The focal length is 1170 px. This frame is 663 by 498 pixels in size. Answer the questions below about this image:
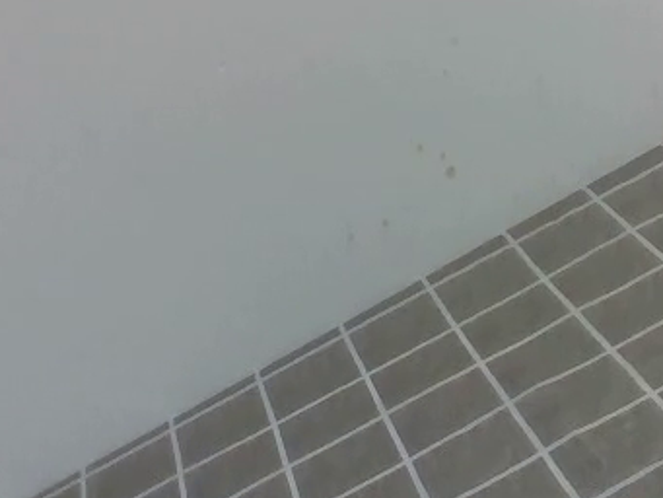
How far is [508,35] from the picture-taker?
1.914 feet

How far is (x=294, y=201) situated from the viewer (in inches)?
23.25

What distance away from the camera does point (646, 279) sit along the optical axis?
528 mm

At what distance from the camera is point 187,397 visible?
0.620 meters

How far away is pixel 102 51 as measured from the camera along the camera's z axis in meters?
0.535

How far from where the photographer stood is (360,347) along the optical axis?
0.594 metres

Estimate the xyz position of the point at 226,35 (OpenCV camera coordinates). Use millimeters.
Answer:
(-47, -97, 547)

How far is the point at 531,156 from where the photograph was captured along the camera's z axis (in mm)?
614

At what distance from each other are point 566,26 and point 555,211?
9.8 centimetres

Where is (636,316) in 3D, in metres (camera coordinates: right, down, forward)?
(0.134, 0.029, 0.506)

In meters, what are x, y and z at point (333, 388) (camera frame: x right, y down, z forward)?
(0.001, 0.068, 0.574)

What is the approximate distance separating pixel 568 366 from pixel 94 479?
254 mm

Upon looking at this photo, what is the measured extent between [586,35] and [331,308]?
193mm

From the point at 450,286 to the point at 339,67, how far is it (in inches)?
4.98

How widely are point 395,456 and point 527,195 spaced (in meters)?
0.186

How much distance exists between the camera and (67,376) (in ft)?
1.962

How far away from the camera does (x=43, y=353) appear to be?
0.589m

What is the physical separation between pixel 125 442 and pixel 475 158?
0.234 metres
